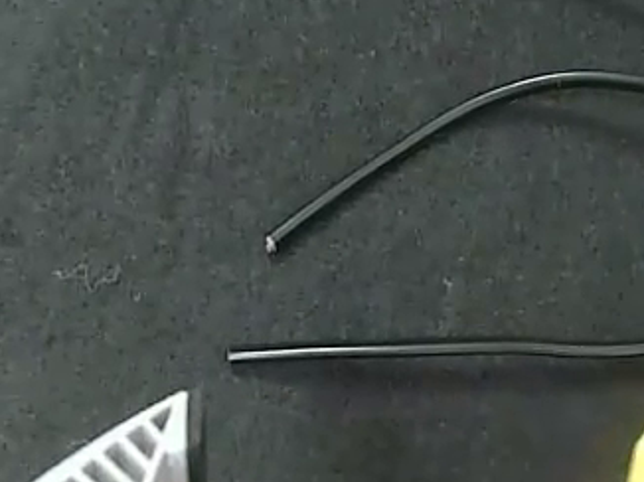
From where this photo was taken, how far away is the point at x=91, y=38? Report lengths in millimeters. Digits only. 208
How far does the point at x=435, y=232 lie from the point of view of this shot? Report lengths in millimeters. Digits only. 210
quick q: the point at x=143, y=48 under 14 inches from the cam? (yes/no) yes
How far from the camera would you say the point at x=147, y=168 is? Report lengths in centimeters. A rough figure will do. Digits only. 20
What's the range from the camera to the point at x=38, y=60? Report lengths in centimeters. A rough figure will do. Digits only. 20
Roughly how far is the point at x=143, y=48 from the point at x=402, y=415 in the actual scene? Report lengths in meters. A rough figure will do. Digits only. 0.10
